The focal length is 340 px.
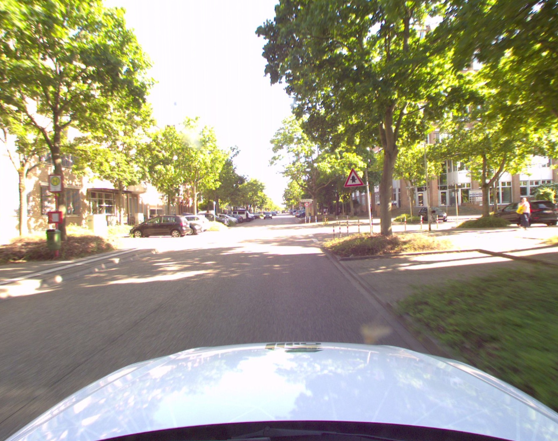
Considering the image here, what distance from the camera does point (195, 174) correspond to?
34079 mm

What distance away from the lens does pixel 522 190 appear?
1969 inches

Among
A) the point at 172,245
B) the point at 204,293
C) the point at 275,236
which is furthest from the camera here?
the point at 275,236

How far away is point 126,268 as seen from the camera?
10.8 m

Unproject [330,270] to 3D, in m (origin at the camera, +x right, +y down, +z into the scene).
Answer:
(1.35, 1.28, 8.90)

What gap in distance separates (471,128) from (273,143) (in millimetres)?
23070

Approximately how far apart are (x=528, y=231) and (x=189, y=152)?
84.4 feet

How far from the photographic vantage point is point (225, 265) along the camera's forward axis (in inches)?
401

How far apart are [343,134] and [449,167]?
1507 inches

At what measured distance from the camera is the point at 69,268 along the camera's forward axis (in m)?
10.3

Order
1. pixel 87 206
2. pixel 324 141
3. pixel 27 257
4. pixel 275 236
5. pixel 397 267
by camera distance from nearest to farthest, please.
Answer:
pixel 397 267 → pixel 27 257 → pixel 324 141 → pixel 275 236 → pixel 87 206

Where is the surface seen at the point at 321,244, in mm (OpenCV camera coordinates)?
(1928, 1084, 15558)

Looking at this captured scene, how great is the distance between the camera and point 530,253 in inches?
345

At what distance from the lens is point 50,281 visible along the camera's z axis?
29.2ft

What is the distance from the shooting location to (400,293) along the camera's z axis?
19.7 feet

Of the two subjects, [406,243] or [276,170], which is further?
[276,170]

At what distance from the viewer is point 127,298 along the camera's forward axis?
258 inches

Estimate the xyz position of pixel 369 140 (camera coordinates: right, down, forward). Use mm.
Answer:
(4267, -3735, 15947)

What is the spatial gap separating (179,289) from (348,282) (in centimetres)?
352

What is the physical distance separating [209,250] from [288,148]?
30.9 m

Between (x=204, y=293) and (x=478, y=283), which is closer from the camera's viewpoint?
(x=478, y=283)

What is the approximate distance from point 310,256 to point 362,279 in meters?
4.32

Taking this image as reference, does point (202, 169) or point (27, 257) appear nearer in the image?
point (27, 257)
